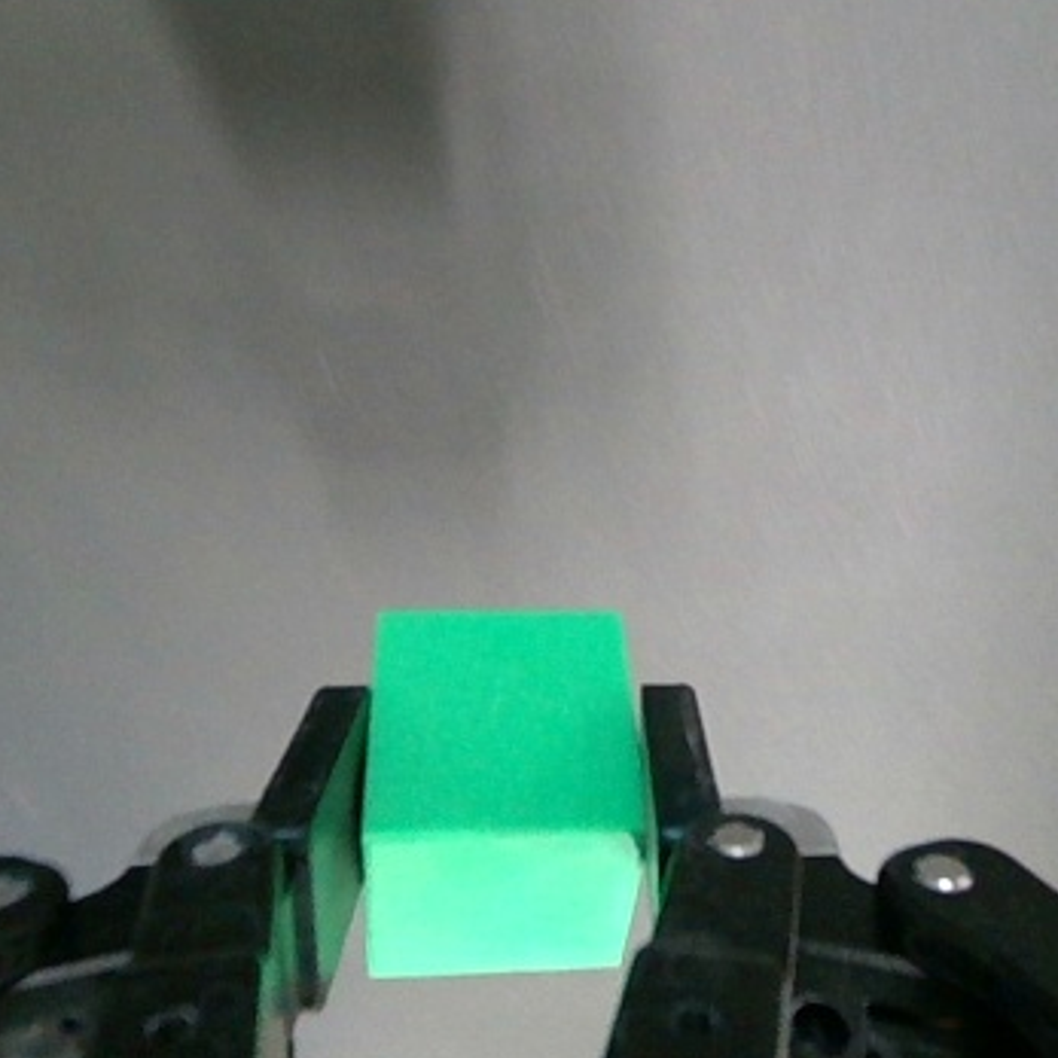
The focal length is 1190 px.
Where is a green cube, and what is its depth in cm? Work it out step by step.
Location: (501, 785)
Opposite edges: (506, 614), (506, 971)
Apparent size = 971 − 614 = 357 px
True size ≈ 4.4 cm
Depth = focal length × true size / apparent size = 1190 × 4.4 / 357 = 14.7 cm
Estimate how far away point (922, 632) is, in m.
0.30
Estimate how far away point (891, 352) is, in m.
0.24
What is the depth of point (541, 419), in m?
0.25
